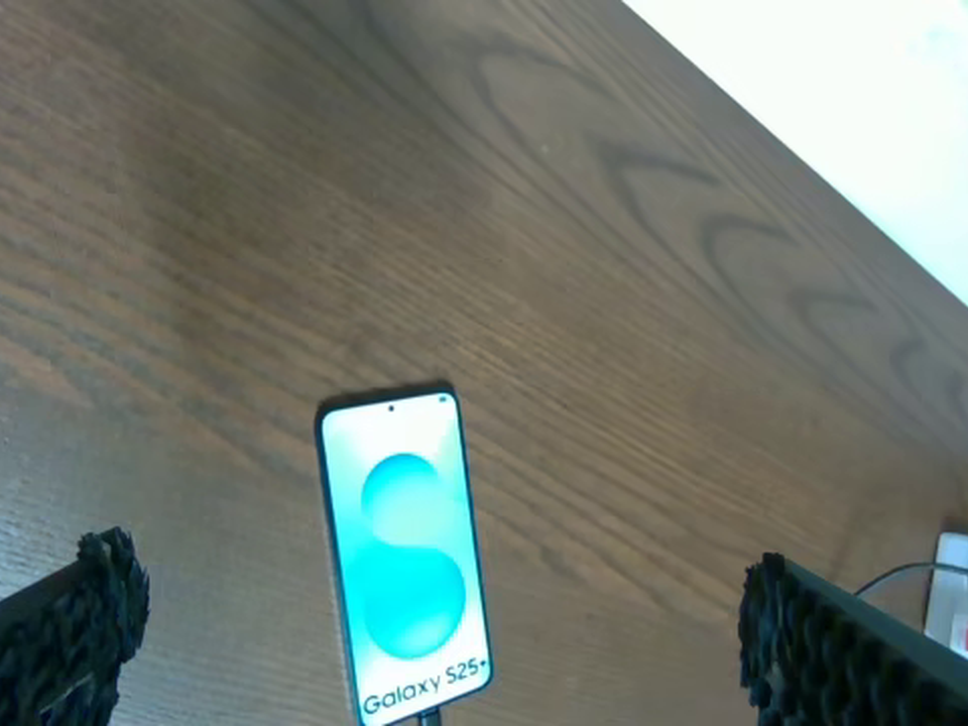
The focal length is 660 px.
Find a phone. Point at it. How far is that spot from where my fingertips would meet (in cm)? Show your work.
Where the fingertips would meet: pixel (436, 595), depth ≈ 9.5 cm
Phone: pixel (390, 432), depth ≈ 32.3 cm
Ahead = object depth − fingertip depth = 32.3 − 9.5 = 22.8 cm
Right of the fingertips ≈ -2.5 cm
Down from the fingertips ≈ 0.0 cm
Straight-line distance = √(ahead² + right² + down²) = √(22.8² + (-2.5)² + 0.0²) = 22.9 cm
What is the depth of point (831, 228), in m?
0.513
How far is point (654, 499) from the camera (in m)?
0.412
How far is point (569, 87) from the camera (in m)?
0.396
